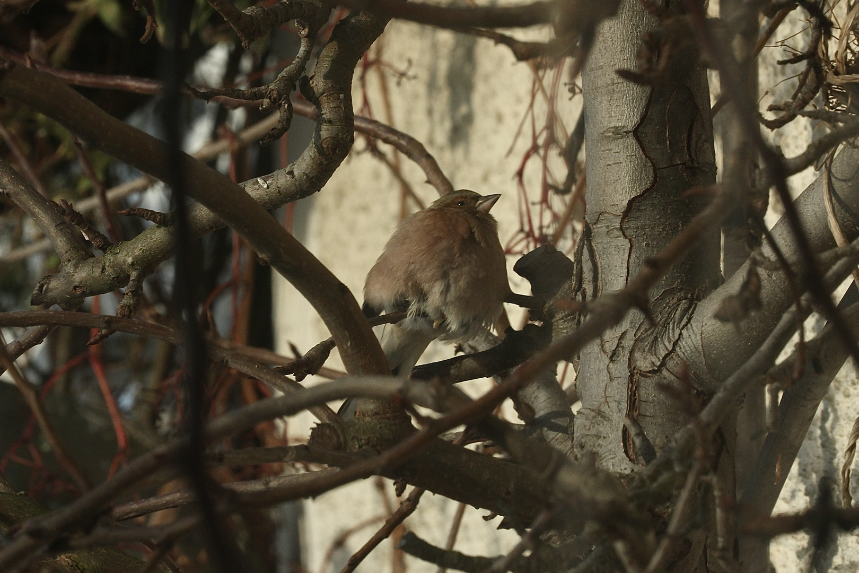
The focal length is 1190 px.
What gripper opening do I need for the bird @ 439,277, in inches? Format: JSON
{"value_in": 2.6}

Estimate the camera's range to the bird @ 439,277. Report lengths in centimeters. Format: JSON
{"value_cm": 58.3}

